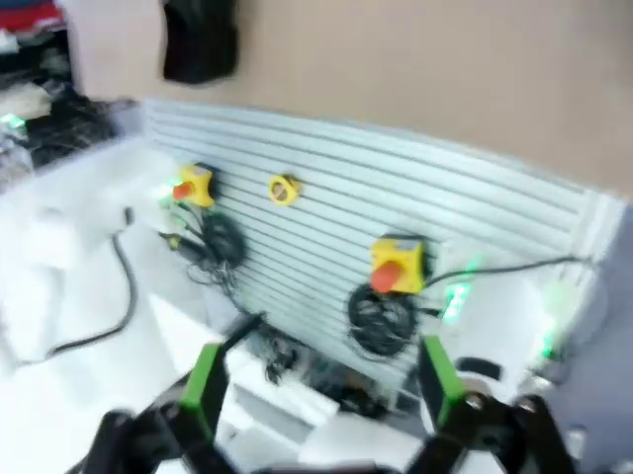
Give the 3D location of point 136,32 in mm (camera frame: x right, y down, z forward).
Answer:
(-326, -386, 513)

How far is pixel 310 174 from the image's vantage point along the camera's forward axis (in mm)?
638

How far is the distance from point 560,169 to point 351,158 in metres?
0.35

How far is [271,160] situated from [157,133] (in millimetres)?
400

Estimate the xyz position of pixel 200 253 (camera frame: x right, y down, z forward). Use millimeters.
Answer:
(-316, 23, 940)

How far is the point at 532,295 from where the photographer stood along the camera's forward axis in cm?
45.8

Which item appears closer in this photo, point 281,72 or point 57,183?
point 281,72

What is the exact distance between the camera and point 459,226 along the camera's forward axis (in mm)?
514

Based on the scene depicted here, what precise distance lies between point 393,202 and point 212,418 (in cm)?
49.9

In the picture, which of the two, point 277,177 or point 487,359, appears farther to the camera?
point 277,177

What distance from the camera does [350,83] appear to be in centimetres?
36.6

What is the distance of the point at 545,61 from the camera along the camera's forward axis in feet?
0.80

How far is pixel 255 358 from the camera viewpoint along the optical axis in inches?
37.58

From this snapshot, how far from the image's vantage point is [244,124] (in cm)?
67.0

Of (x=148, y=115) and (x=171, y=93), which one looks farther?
(x=148, y=115)

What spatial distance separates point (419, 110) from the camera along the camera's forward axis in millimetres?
339

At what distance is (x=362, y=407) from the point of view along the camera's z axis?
2.746 ft

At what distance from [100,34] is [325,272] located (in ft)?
2.37

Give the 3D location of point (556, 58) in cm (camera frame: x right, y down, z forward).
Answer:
(21.1, -16.4, 23.6)

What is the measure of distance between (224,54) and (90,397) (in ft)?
4.63

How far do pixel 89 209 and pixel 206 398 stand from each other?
74.1 centimetres

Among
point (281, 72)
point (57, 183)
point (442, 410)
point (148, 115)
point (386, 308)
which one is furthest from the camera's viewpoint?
point (57, 183)

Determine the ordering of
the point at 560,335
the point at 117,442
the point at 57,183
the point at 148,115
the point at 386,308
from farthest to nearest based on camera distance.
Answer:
the point at 57,183 → the point at 148,115 → the point at 386,308 → the point at 560,335 → the point at 117,442
